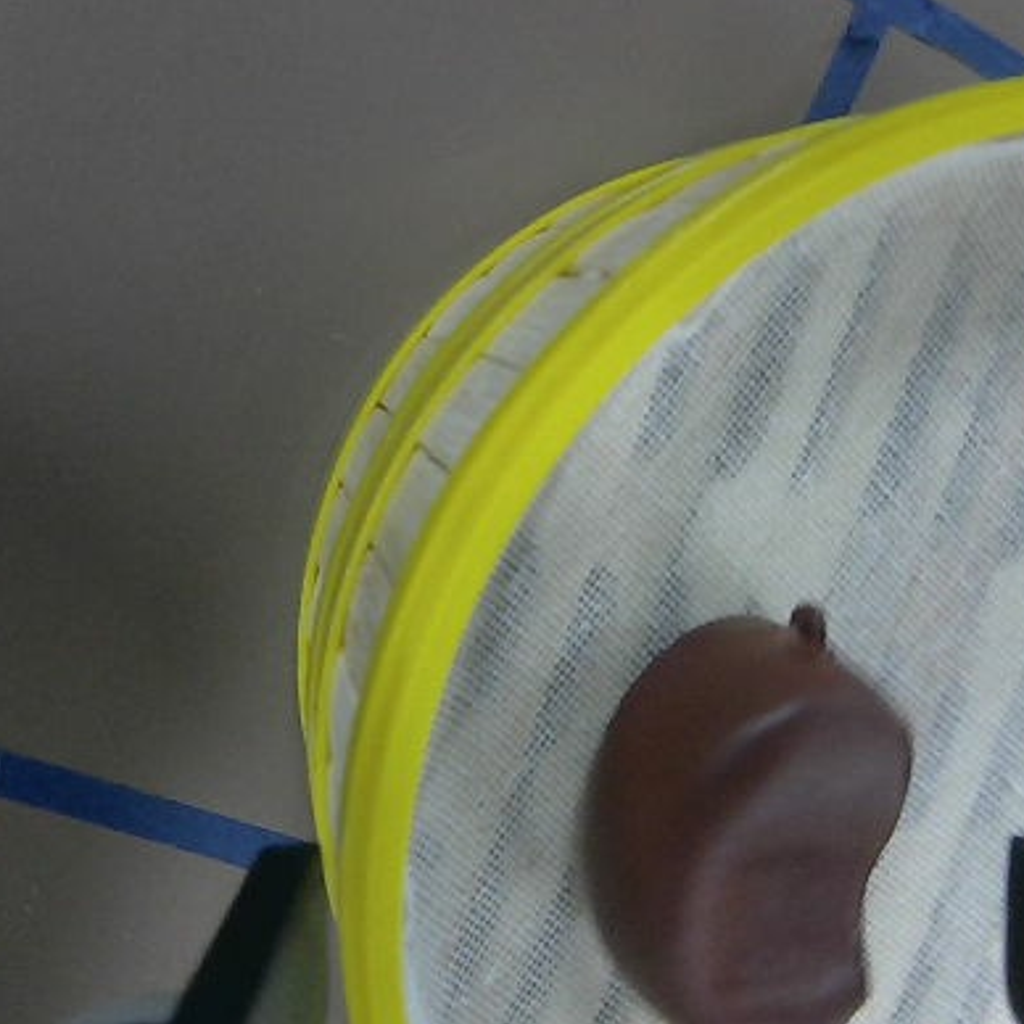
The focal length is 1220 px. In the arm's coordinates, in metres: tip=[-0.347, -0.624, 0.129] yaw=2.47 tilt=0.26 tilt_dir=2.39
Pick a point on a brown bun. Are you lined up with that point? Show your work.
Brown bun: at (748, 856)
Where the gripper would land: (636, 847)
Gap right in the picture ~ 0.014 m
Gap up in the picture ~ 0.000 m
Picture right, in the arm's axes = (cos(yaw), sin(yaw)) = (cos(2.47), sin(2.47)) = (-0.783, 0.622)
Picture up, in the arm's axes = (-sin(yaw), cos(yaw)) = (-0.622, -0.783)
Move = gap right * picture right + gap up * picture up = 0.014 * (-0.783, 0.622) + 0.000 * (-0.622, -0.783) = (-0.011, 0.009) m
Goal = tip + move = (-0.347, -0.624) + (-0.011, 0.009) = (-0.358, -0.615) m
Distance to move = sqrt((-0.011)**2 + 0.009**2) = 0.014 m
Lined up (within 0.02 m)? 0.014 < 0.02, so yes
